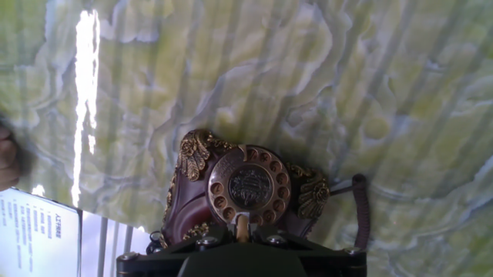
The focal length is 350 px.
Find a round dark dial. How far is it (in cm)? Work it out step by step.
Position in the image: (248, 185)
Opposite edges: (230, 196), (269, 178)
Size in pixels = sqrt((269 - 230)^2 + (196 - 178)^2) = 43 px
Physical size ≈ 4.2 cm
Distance from the camera = focal length * physical size / size in pixels = 350 * 4.2 / 43 = 34.2 cm
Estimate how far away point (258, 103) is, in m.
0.39
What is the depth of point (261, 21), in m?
0.35
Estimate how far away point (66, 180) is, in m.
0.49
